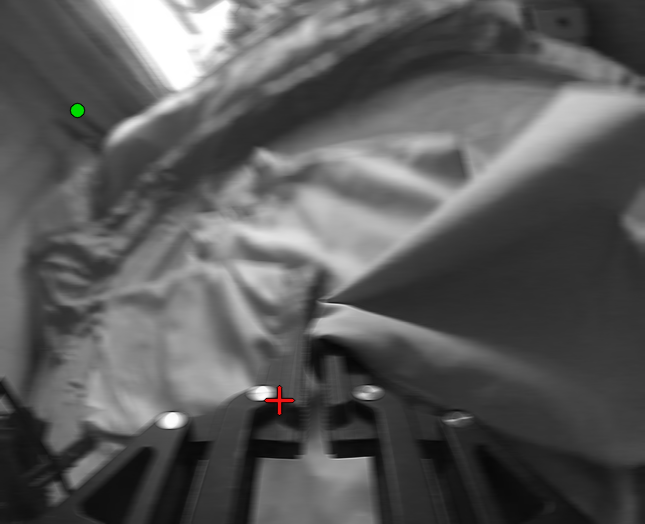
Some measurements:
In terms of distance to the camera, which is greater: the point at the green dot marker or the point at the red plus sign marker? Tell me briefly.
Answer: the point at the green dot marker
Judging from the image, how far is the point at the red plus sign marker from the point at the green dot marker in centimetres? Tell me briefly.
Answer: Somewhere around 180.3 cm.
